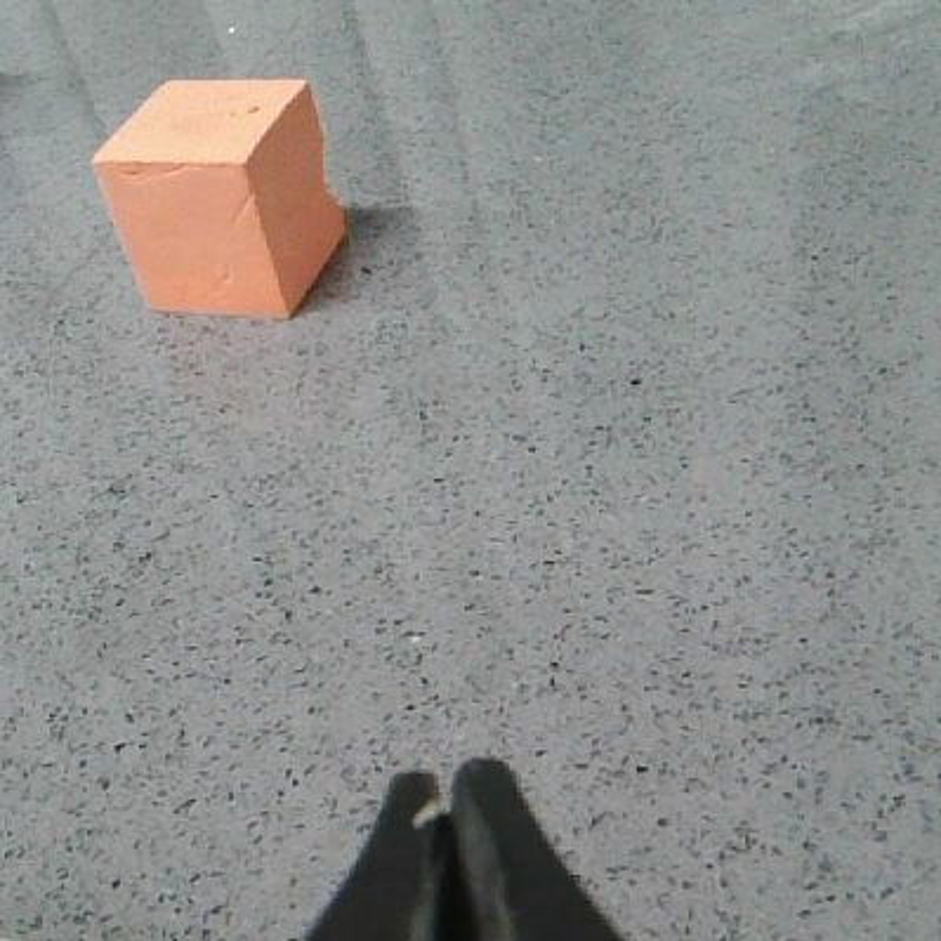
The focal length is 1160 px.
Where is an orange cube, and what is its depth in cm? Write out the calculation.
Pixel: (229, 222)
Edges: (190, 81), (252, 314)
Size in pixels = sqrt((252 - 190)^2 + (314 - 81)^2) = 241 px
Real size ≈ 8.9 cm
Distance from the camera = focal length * real size / size in pixels = 1160 * 8.9 / 241 = 42.8 cm
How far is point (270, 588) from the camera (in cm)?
33.0
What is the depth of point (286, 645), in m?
0.314
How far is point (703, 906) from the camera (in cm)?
24.5
